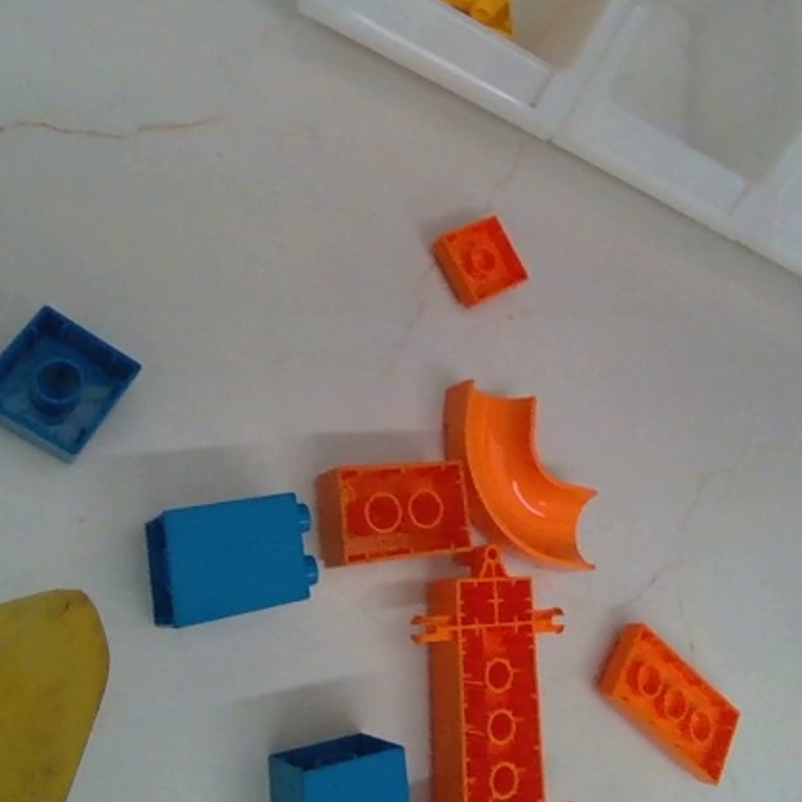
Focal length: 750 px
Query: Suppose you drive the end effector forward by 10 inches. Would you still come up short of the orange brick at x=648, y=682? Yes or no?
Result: no
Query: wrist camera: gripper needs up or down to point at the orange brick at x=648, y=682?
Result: down
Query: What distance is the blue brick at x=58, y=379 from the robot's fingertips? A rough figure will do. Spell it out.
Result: seven inches
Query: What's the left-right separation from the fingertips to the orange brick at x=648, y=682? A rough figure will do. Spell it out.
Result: right three inches
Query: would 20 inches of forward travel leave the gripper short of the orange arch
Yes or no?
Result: no
